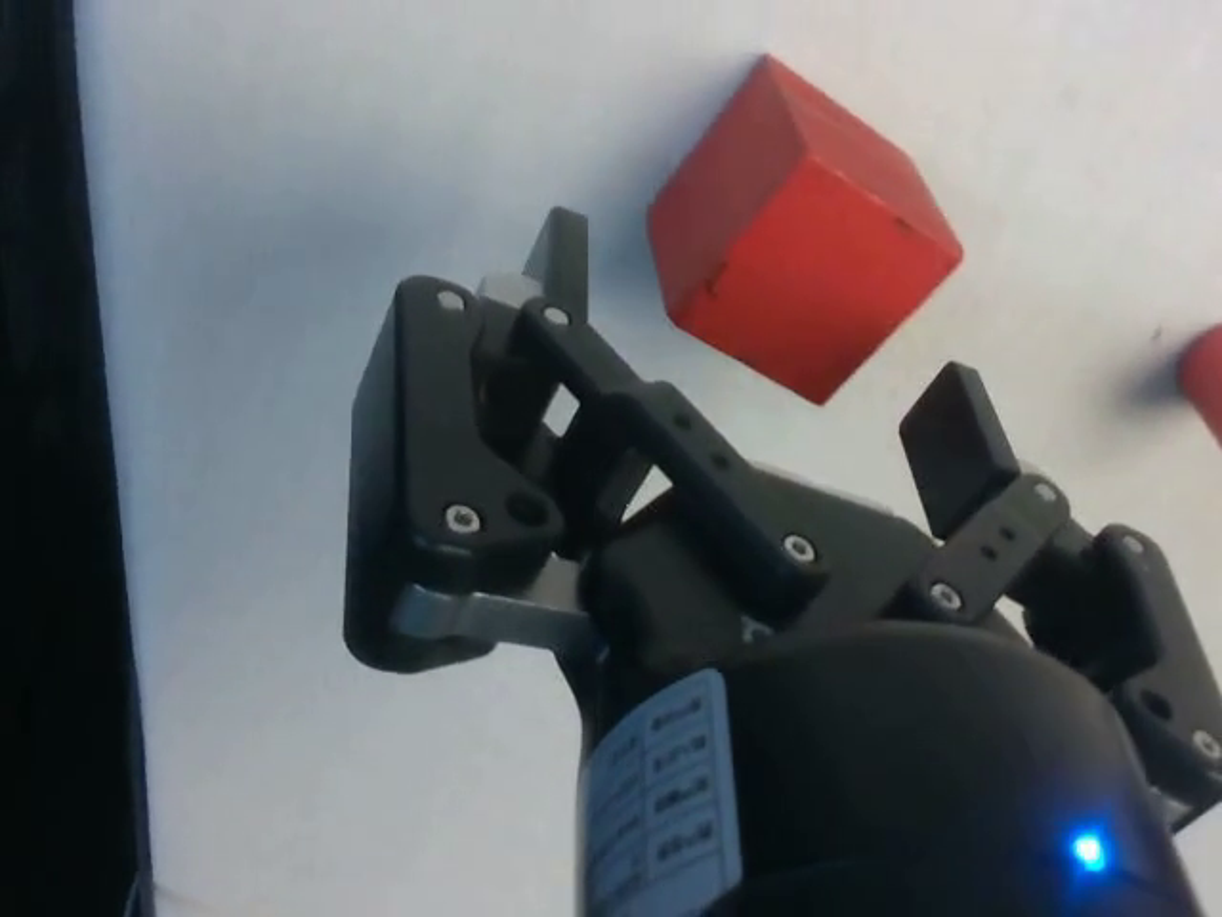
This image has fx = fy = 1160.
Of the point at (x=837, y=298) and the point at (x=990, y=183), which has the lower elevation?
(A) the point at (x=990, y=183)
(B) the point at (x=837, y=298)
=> A
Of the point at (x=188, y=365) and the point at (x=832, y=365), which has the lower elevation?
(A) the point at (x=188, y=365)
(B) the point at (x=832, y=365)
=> A
